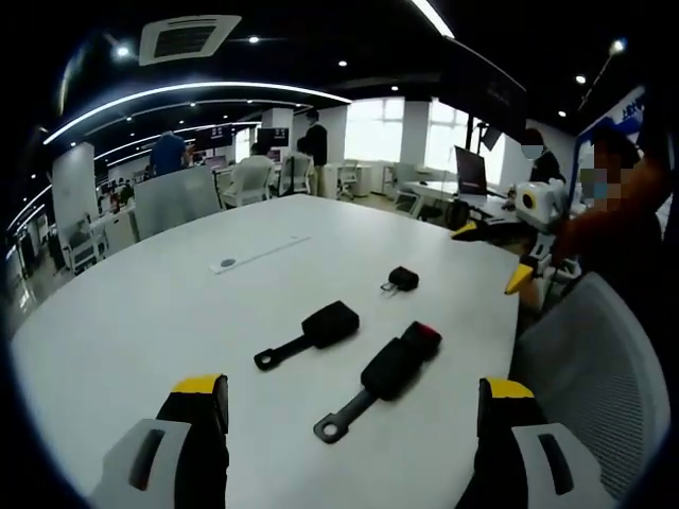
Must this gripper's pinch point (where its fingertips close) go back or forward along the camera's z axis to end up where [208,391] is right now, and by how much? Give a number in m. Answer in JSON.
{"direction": "back", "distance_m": 0.043}

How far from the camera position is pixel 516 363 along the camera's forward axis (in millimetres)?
269

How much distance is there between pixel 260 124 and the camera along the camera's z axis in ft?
16.69

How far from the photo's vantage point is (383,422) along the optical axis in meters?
0.20

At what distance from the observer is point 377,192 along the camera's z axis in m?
4.82

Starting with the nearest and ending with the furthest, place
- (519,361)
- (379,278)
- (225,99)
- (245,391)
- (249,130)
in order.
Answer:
1. (245,391)
2. (519,361)
3. (379,278)
4. (225,99)
5. (249,130)

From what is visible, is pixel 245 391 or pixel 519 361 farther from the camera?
pixel 519 361

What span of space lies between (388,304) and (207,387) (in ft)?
1.08

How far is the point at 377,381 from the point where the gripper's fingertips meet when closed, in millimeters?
131

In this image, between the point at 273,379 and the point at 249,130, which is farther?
the point at 249,130

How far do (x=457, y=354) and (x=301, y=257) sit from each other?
1.281 feet

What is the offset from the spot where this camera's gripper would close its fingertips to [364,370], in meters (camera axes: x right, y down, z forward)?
(0.014, 0.057, 0.125)

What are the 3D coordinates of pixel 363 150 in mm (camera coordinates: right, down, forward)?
(347, -2903, 4848)

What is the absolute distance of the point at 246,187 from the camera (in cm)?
214.1

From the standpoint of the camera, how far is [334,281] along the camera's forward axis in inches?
17.14

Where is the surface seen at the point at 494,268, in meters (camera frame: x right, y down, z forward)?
(0.394, -0.005, 0.515)

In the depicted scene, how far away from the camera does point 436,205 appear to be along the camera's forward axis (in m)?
2.54

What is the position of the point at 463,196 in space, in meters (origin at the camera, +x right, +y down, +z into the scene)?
(0.489, -0.317, 0.837)

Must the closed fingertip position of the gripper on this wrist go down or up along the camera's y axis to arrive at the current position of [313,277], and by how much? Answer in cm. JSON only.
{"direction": "up", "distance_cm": 4.5}

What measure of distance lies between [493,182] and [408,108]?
2320 millimetres

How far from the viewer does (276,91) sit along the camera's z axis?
3.90 m

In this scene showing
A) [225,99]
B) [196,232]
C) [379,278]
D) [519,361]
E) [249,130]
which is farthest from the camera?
[249,130]

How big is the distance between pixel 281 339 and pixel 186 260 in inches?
16.15

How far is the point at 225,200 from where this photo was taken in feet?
6.97

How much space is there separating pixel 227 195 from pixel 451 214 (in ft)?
7.19

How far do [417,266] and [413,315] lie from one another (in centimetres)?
17.8

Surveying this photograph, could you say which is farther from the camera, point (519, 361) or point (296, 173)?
point (296, 173)
